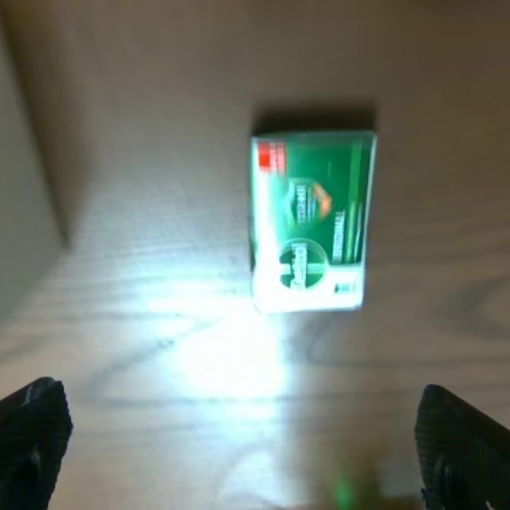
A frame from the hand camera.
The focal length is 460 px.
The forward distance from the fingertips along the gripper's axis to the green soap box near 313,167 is 13 cm.
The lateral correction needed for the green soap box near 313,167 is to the right.
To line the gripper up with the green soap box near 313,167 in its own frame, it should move 3 cm to the right and 2 cm up.
